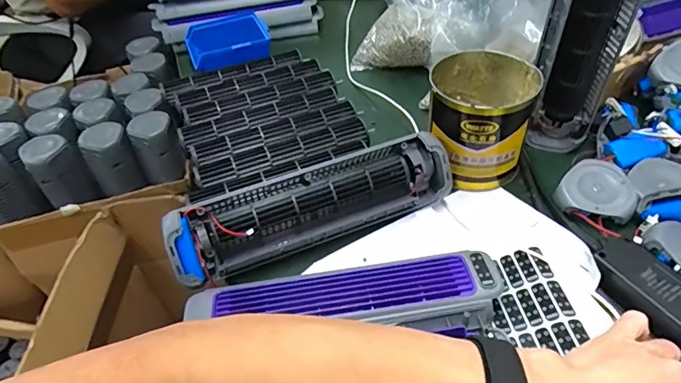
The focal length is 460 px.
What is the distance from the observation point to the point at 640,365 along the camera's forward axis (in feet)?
0.938

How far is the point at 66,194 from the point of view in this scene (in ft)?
2.578

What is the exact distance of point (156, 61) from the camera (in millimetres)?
914

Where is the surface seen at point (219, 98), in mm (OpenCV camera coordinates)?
(-170, -131, 646)

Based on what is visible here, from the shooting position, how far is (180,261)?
1.456 ft

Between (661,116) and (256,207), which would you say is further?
(661,116)

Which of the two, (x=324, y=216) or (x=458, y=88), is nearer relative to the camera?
(x=324, y=216)

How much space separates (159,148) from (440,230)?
0.525 metres

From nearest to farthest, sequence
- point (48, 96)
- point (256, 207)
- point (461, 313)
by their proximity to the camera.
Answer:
point (461, 313), point (256, 207), point (48, 96)

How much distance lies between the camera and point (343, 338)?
26.1 cm

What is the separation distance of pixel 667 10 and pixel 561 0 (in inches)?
10.82

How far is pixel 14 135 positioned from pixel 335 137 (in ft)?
1.878

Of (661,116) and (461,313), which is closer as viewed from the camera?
(461,313)

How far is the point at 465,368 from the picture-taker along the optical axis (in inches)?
10.52

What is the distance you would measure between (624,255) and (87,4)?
103.0cm

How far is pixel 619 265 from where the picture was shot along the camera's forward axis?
43.8 centimetres

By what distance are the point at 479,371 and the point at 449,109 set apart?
319 mm

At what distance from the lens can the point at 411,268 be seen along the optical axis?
17.78 inches

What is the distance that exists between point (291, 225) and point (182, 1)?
0.446 m

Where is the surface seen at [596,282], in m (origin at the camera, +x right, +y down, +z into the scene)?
(0.247, 0.088, 0.445)

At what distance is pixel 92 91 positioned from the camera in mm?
830

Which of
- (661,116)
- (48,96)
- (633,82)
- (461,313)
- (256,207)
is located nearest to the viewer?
(461,313)

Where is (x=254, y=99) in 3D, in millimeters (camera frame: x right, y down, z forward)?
(-119, -128, 639)
